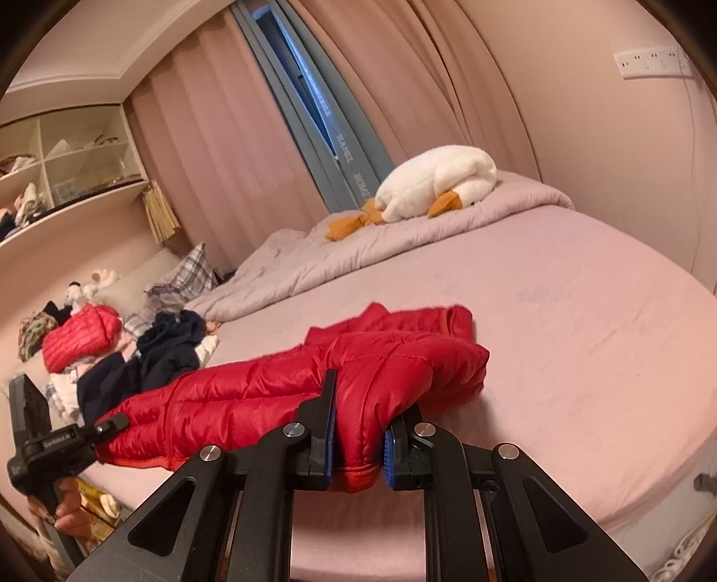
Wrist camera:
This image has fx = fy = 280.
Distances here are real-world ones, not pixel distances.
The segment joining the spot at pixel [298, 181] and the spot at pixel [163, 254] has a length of 1.08 meters.
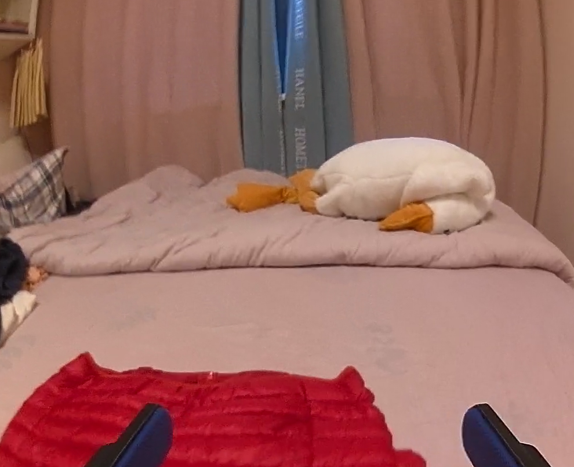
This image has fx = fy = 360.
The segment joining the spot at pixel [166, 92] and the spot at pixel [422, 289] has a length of 1.35 meters.
